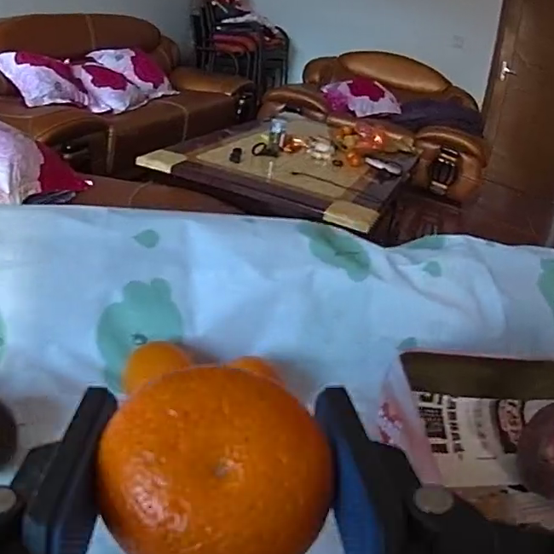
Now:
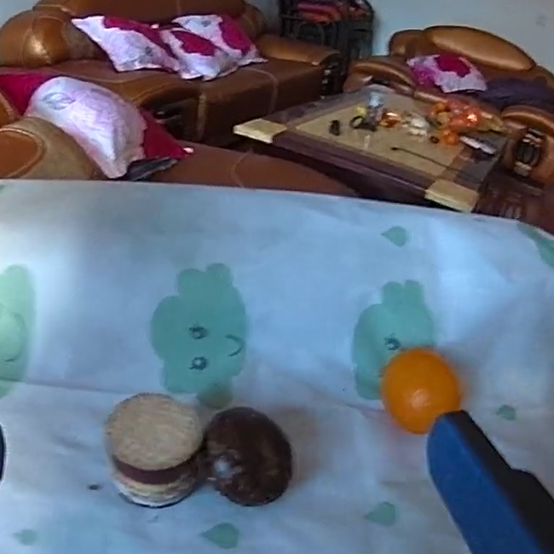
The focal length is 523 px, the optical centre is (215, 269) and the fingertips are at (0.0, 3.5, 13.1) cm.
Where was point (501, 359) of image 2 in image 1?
[264, 351]
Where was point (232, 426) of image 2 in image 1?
out of view
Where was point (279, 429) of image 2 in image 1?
[9, 412]
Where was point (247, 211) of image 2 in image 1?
[10, 223]
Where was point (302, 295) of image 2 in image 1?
[51, 295]
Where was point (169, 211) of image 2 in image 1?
out of view
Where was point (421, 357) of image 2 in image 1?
[159, 350]
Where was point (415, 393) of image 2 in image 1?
[138, 383]
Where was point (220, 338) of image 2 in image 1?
out of view
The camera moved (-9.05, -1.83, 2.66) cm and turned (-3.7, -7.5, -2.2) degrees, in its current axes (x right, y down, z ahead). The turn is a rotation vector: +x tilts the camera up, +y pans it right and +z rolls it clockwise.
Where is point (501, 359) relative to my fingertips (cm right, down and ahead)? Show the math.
Match in image 1: (264, 351)
Lens distortion: too large to triangulate
Depth ≈ 24.2 cm
Right of the camera ≈ 15.1 cm
Down from the camera ≈ 4.7 cm
Offset = (right, down, depth) - fingertips = (15.1, 4.7, 24.2) - (0.0, 3.5, 13.1) = (15.1, 1.2, 11.1) cm
Between the fingers? no
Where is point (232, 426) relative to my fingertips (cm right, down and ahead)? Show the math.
Match in image 1: out of view, so can't triangulate
Depth ≈ 18.2 cm
Right of the camera ≈ 0.6 cm
Down from the camera ≈ 5.7 cm
Offset = (right, down, depth) - fingertips = (0.6, 5.7, 18.2) - (0.0, 3.5, 13.1) = (0.6, 2.2, 5.1) cm
Between the fingers? no
